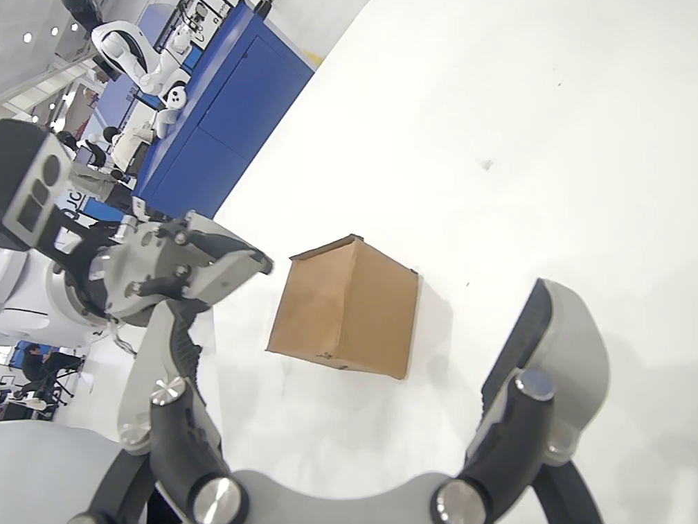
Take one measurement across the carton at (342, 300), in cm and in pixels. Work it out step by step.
Actual size ≈ 10.6 cm
Opposite edges: (284, 286), (414, 319)
Size in pixels = √((414 - 284)² + (319 - 286)²) = 134 px
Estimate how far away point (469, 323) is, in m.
0.231
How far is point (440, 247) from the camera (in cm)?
27.4
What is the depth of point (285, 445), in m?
0.310
